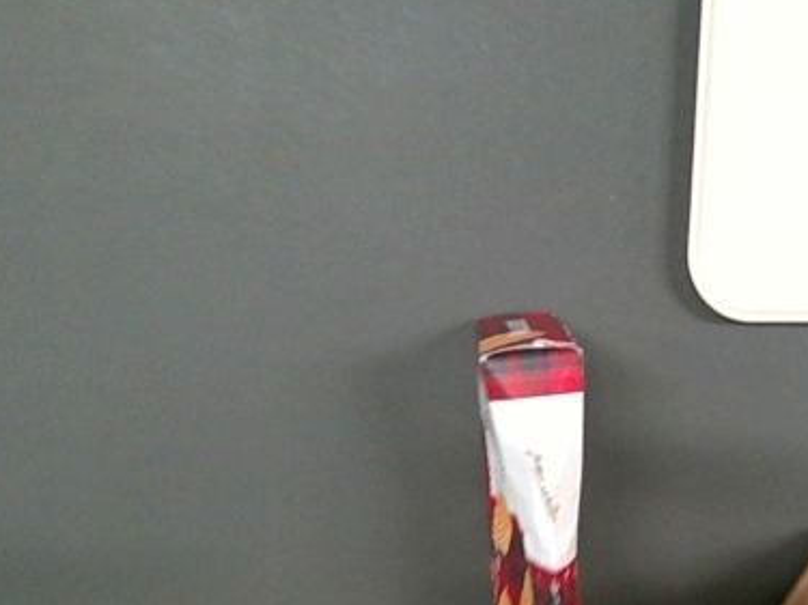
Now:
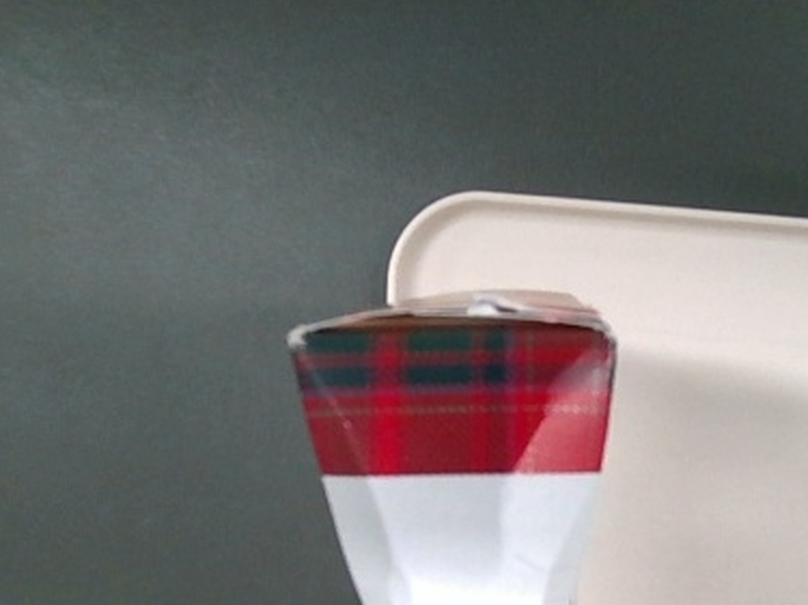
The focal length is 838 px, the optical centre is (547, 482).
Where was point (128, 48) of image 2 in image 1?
out of view
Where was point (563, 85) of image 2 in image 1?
out of view
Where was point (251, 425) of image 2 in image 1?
out of view
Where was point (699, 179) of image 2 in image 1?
out of view
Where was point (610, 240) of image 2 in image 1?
out of view
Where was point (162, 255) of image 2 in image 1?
out of view
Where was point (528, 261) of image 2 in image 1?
out of view
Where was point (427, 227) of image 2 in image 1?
out of view
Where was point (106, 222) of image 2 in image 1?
out of view
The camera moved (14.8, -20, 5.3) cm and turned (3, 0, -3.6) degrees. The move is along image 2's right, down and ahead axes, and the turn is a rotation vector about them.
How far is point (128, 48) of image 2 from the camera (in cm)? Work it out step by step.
Match in image 1: out of view, so can't triangulate
Depth by eye ≈ 29.7 cm
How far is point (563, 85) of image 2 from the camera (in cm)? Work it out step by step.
Match in image 1: out of view, so can't triangulate
Depth by eye ≈ 30.8 cm
